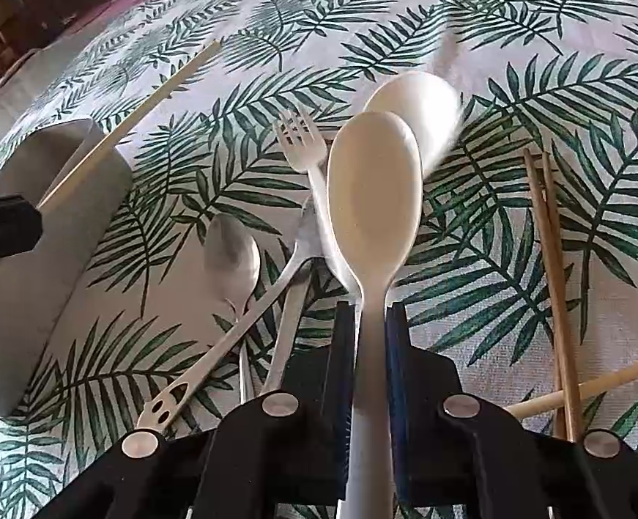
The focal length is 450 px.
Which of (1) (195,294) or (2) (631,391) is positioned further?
(1) (195,294)

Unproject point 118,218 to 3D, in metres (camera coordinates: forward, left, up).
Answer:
(0.286, 0.138, 0.024)

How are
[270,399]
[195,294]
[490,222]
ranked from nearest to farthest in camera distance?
[270,399] → [490,222] → [195,294]

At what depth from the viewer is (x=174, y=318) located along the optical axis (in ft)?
0.713

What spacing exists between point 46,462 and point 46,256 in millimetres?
120

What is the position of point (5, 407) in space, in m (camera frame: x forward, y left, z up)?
(0.215, 0.191, -0.094)

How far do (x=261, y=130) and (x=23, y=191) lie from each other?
0.722ft

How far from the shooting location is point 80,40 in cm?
69.0

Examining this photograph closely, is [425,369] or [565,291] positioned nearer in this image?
[425,369]

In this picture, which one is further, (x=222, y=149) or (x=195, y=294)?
(x=222, y=149)

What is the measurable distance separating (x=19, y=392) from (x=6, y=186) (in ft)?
0.580

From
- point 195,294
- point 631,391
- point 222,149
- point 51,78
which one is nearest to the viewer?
point 631,391

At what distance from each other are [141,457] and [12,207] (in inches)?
4.61

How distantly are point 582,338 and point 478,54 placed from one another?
197mm

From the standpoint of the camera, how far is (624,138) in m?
0.178

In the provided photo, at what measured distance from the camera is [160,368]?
0.665ft

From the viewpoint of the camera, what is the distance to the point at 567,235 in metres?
0.166

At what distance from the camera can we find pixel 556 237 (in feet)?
0.543

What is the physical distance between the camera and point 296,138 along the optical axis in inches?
10.19

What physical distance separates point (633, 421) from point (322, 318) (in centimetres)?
12.8

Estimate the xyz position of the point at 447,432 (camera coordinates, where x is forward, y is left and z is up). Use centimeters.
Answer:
(7.7, -2.3, -3.3)

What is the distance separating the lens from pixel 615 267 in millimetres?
150

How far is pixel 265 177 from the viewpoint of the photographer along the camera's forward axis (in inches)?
9.97
